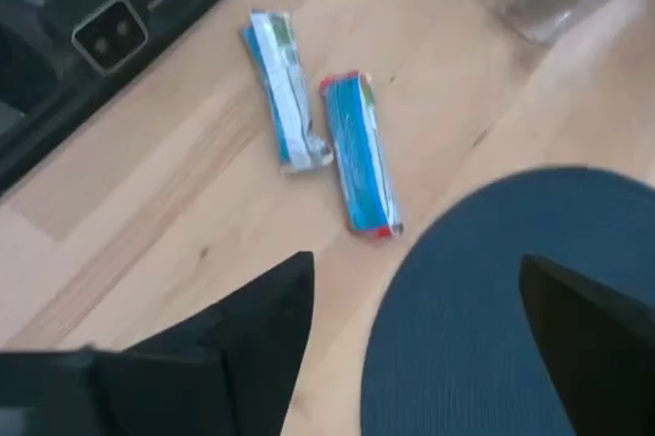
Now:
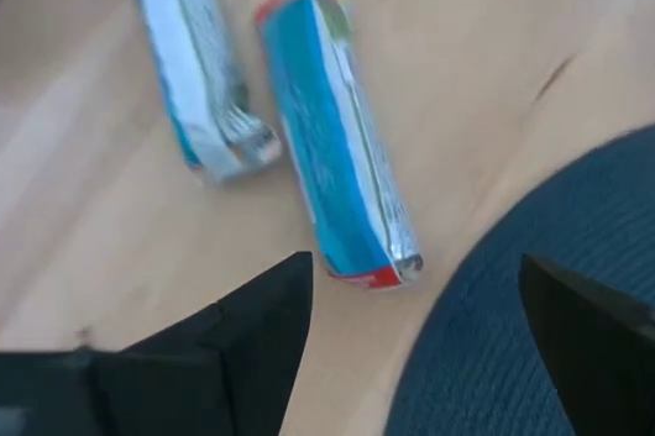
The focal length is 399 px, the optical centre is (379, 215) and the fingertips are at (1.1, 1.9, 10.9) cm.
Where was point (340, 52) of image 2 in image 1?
[370, 112]
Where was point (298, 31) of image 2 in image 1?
[349, 98]
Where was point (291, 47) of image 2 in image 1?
[344, 106]
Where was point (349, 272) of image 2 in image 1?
[364, 228]
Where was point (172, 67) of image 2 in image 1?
[282, 109]
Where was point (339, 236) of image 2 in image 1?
[361, 207]
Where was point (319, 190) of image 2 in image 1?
[353, 181]
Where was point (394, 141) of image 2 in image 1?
[394, 161]
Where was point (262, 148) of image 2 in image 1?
[324, 157]
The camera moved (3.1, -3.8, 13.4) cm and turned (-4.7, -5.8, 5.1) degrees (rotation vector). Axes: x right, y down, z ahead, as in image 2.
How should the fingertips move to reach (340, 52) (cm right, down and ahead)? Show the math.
Match in image 1: (370, 112)
Lens distortion: small
Without the rotation = (370, 112) rotated by (4.7, 5.8, -5.1) degrees = (400, 75)
Disparity in x = 400 - 340 = 60 px
Pixels from centre = 400 - 379 = 21 px
Depth = (focal length * move right - pixels from centre * move ahead) / disparity = (399 * 3.1 - 21 * 13.4) / 60 = (1236.9 - 281.4) / 60 = 955.5 / 60 = 15.9 cm
Right of the camera = (x - centre x) * depth / focal length = (340 - 379) * 15.9 / 399 = -1.6 cm
Down from the camera = (y - centre y) * depth / focal length = (52 - 215) * 15.9 / 399 = -6.5 cm
From the fingertips = (right, down, depth) - fingertips = (-1.6, -6.5, 15.9) - (1.1, 1.9, 10.9) = (-2.7, -8.4, 5.0) cm
Between the fingers? no
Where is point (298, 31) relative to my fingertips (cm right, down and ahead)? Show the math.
Match in image 1: (349, 98)
Lens distortion: small
Without the rotation = (349, 98) rotated by (4.7, 5.8, -5.1) degrees = (377, 63)
Disparity in x = 377 - 298 = 79 px
Pixels from centre = 377 - 379 = -2 px
Depth = (focal length * move right - pixels from centre * move ahead) / disparity = (399 * 3.1 - (-2) * 13.4) / 79 = (1236.9 - (-26.8)) / 79 = 1263.7 / 79 = 16.0 cm
Right of the camera = (x - centre x) * depth / focal length = (298 - 379) * 16.0 / 399 = -3.2 cm
Down from the camera = (y - centre y) * depth / focal length = (31 - 215) * 16.0 / 399 = -7.4 cm
From the fingertips = (right, down, depth) - fingertips = (-3.2, -7.4, 16.0) - (1.1, 1.9, 10.9) = (-4.3, -9.3, 5.1) cm
Between the fingers? no
